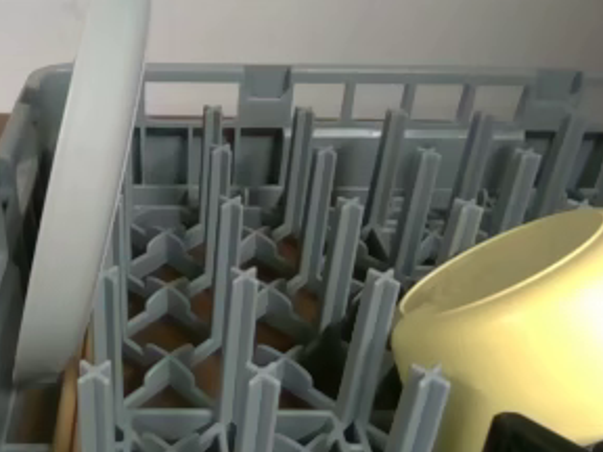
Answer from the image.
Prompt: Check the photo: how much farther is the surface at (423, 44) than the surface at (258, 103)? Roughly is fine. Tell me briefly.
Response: Roughly 177 millimeters.

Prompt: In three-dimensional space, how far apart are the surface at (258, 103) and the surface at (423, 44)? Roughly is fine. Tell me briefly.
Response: Approximately 235 millimeters.

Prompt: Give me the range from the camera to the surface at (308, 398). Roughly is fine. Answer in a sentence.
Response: That's 318 millimeters.

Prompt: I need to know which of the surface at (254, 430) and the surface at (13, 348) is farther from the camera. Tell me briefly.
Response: Farther: the surface at (13, 348)

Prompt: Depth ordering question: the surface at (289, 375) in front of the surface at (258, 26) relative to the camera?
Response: yes

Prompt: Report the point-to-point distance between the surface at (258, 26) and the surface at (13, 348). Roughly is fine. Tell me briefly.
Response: Roughly 382 millimeters in a straight line.

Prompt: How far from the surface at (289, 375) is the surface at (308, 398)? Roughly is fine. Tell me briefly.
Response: Just about 13 millimeters.

